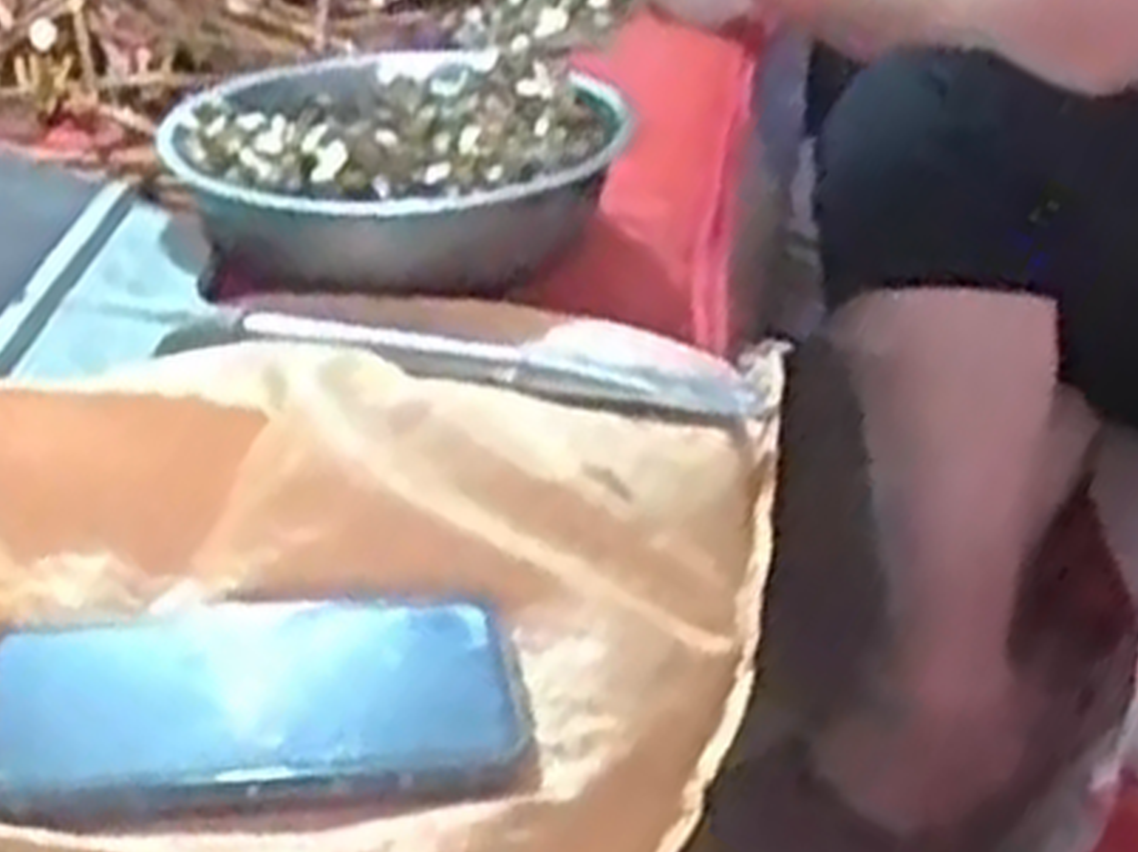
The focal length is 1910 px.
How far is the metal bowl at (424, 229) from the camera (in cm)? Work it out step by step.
Opposite edges: (155, 136), (633, 136)
True size ≈ 22.9 cm
Apparent size = 633 − 155 = 478 px
Distance = focal length × true size / apparent size = 1910 × 22.9 / 478 = 91.5 cm
